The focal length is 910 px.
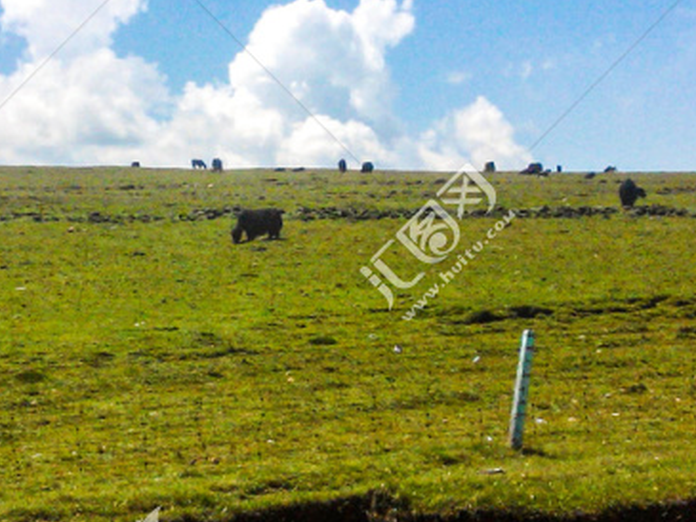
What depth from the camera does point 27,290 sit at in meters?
40.0

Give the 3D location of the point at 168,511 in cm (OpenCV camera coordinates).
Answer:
(-258, 367, 1372)

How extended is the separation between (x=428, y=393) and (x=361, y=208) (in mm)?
51038

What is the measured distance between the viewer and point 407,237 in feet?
177

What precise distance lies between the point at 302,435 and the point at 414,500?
5187 millimetres

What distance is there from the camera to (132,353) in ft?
93.7

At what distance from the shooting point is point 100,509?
13816 mm

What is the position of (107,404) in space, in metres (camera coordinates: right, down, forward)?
(-5.71, 3.47, 22.66)

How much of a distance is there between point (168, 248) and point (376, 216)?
63.3 ft

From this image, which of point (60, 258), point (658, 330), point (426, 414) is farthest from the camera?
point (60, 258)

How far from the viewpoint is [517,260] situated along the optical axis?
43.3 metres

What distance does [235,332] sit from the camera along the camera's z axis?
30871 millimetres

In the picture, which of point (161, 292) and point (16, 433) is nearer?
point (16, 433)

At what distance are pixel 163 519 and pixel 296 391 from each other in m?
9.72

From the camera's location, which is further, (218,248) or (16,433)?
(218,248)

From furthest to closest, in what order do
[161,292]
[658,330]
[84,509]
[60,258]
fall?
1. [60,258]
2. [161,292]
3. [658,330]
4. [84,509]

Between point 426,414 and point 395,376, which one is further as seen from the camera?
point 395,376

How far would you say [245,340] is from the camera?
29731 mm

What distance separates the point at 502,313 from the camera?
3193 cm

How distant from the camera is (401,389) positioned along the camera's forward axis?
22953 millimetres

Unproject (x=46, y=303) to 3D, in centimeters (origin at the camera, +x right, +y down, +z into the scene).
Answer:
(-1172, 168, 3718)

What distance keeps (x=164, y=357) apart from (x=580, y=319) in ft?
45.6

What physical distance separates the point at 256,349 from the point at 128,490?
45.4 feet
